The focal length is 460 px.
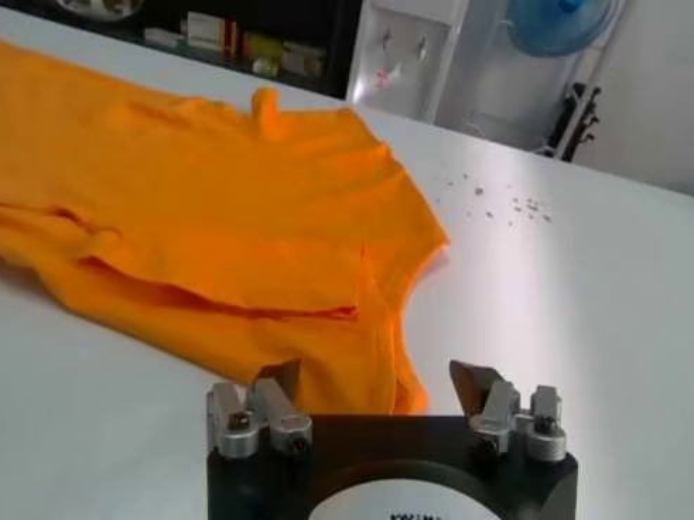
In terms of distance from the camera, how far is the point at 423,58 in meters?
1.418

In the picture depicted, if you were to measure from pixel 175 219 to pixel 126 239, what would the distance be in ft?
0.129

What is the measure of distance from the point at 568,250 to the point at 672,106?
1.707 m

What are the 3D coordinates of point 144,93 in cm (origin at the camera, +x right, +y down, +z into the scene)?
(-20.6, -16.9, 47.4)

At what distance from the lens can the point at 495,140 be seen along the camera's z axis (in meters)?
1.839

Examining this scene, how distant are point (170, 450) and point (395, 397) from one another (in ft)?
0.366

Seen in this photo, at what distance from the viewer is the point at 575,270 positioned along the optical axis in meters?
0.379

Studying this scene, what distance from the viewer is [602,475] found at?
0.760ft

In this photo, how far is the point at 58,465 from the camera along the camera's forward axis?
0.189m

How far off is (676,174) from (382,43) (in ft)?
4.278

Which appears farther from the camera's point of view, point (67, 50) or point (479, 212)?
point (67, 50)

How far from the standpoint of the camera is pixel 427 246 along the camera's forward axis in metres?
0.355

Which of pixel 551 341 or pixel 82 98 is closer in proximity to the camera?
pixel 551 341

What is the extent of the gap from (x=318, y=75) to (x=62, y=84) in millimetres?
1385

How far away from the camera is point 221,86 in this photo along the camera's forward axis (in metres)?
0.554

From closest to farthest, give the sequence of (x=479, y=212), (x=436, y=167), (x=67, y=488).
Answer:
1. (x=67, y=488)
2. (x=479, y=212)
3. (x=436, y=167)

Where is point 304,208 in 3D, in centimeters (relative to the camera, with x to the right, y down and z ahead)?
(-3.4, -4.1, 37.2)

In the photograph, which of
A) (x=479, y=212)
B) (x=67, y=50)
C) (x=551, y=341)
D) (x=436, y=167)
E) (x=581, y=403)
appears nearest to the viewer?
(x=581, y=403)

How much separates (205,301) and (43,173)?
0.183 meters

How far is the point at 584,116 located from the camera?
1.626 meters

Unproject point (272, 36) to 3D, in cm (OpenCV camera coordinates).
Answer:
(-28.7, -85.8, 177.4)

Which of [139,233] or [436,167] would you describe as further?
[436,167]

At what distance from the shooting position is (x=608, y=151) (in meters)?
1.809
